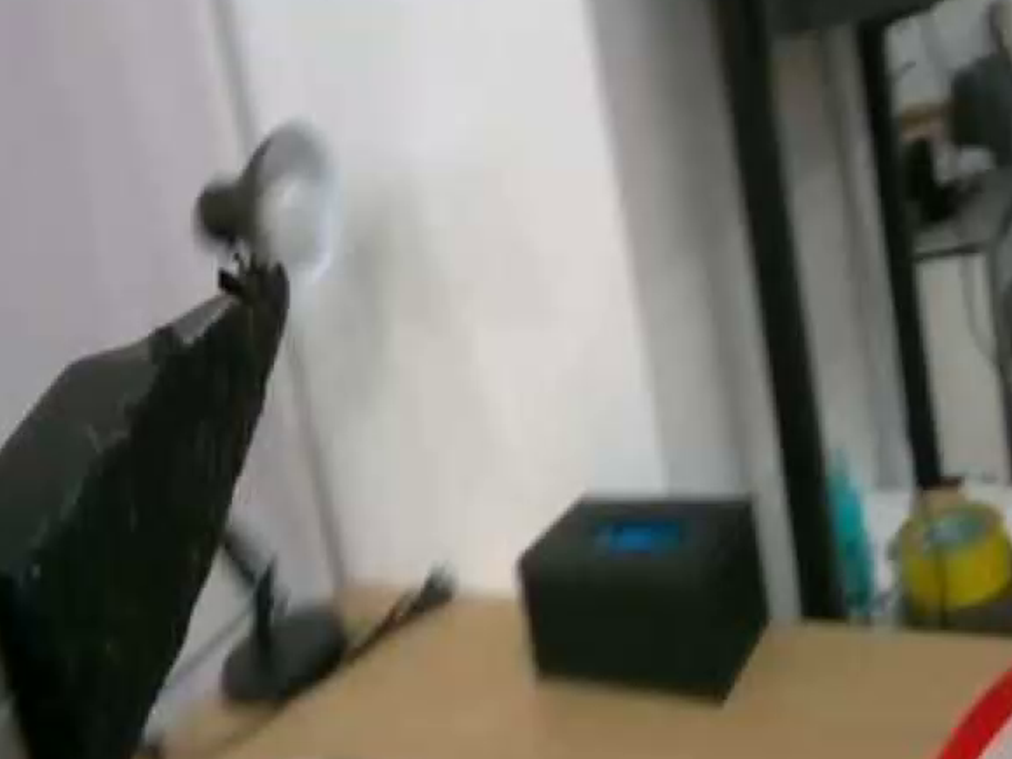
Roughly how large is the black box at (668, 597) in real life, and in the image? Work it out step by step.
Physical size ≈ 22.8 cm
Opposite edges: (521, 594), (764, 600)
Apparent size = √((764 − 521)² + (600 − 594)²) = 243 px
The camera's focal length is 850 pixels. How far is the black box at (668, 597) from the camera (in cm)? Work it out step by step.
Distance = focal length × physical size ÷ apparent size = 850 × 22.8 ÷ 243 = 79.8 cm
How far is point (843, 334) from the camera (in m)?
1.293
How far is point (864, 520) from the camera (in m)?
1.051
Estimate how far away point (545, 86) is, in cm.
85.1
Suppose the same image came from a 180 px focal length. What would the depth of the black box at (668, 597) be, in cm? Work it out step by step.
Distance = focal length × physical size ÷ apparent size = 180 × 22.8 ÷ 243 = 16.9 cm
